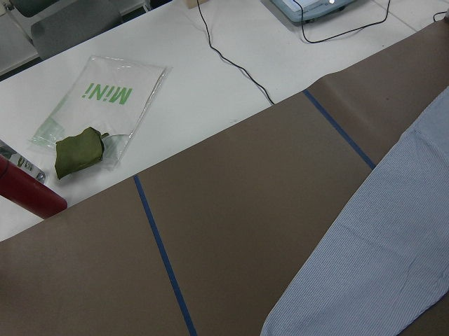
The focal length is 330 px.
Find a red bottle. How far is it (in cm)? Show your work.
Position in the image: (24, 192)
Opposite edges: (17, 204), (35, 178)
Size in pixels = √((35 - 17)² + (204 - 178)²) = 32 px
Real size ≈ 6.5 cm
Distance = focal length × real size / size in pixels = 330 × 6.5 / 32 = 67.0 cm
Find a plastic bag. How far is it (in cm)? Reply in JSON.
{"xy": [98, 113], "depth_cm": 93.2}
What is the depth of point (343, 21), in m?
0.939
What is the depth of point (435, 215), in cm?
52.4
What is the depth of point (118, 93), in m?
0.958
